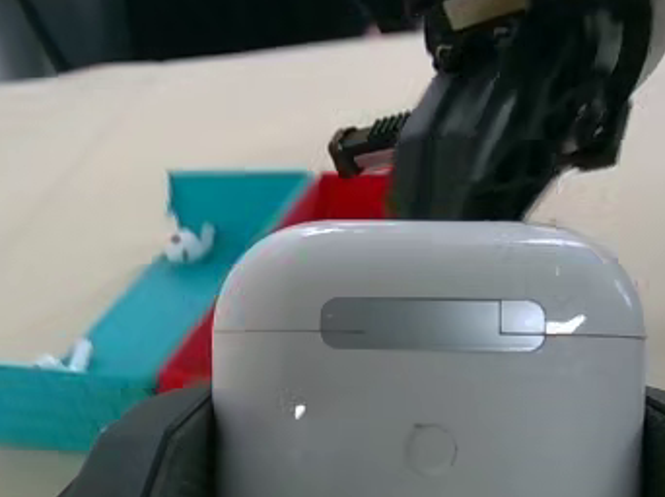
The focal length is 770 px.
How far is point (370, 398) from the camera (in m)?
0.089
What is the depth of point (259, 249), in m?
0.094
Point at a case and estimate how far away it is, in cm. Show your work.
Pixel: (430, 406)
Edge pixels: (213, 399), (642, 410)
Span in pixels = sqrt((642 - 213)^2 + (410 - 399)^2) = 429 px
True span: about 5.2 cm
Depth = focal length * true span / span in pixels = 770 * 5.2 / 429 = 9.3 cm
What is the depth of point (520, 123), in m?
0.184
